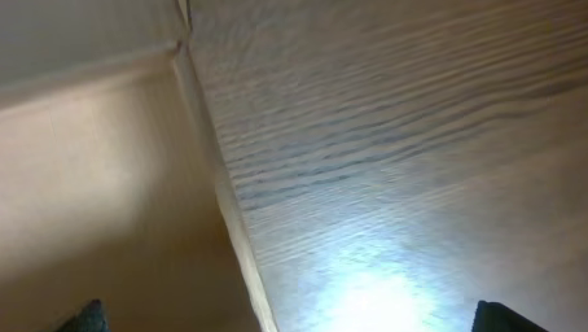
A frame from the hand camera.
**Question:** is point (356, 280) more distant from the lens than point (91, 204)
**Answer:** Yes.

**Question:** How far off is point (446, 22) from point (183, 278)? Round it.
**Answer:** 19 cm.

**Question:** Say the depth of point (439, 31). Round it.
**Answer:** 22 cm.

**Question:** Please report the distance between the lens and point (58, 227). Round it.
**Answer:** 20 cm.

**Question:** How far is point (428, 243) from where the picture was taken? Round it.
**Answer:** 24 cm.

**Question:** In this picture, how far from the camera is point (183, 278)? Round it.
**Answer:** 22 cm.

**Question:** Under 10 cm from the camera, point (446, 22)?
**Answer:** No.

